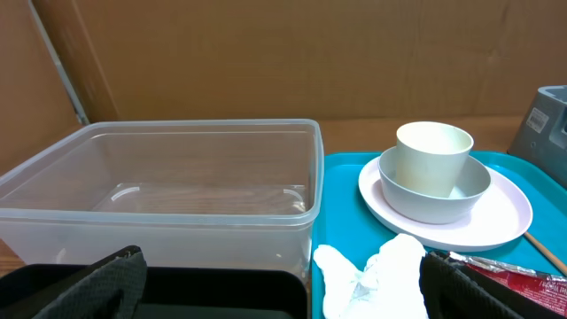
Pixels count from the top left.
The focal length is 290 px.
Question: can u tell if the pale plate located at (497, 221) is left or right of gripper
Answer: right

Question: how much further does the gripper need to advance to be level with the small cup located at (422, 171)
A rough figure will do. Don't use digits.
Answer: nineteen centimetres

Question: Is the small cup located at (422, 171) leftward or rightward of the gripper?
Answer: right

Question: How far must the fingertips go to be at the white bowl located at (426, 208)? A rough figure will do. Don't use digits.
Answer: twenty-six centimetres

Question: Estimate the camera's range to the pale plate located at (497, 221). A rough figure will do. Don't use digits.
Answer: thirty-one centimetres

